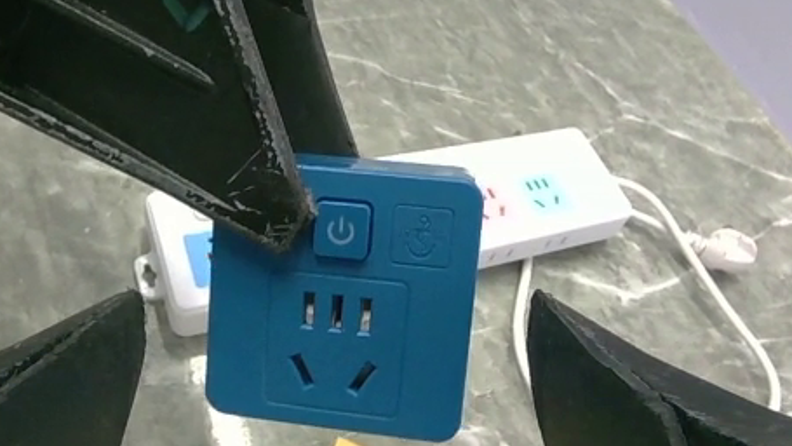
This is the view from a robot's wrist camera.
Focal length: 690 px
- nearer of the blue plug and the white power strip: The blue plug.
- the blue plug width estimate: 57 mm.
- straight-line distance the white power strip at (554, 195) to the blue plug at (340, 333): 319 mm.
